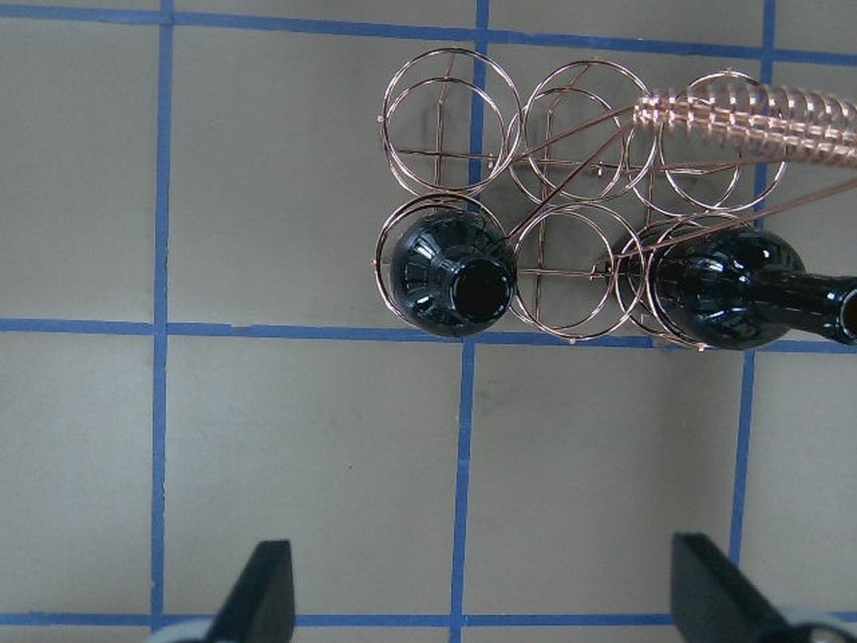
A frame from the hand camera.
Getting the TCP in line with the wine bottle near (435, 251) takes 1.0 cm to the left and 8.0 cm up.
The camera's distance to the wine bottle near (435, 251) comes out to 32.3 cm.
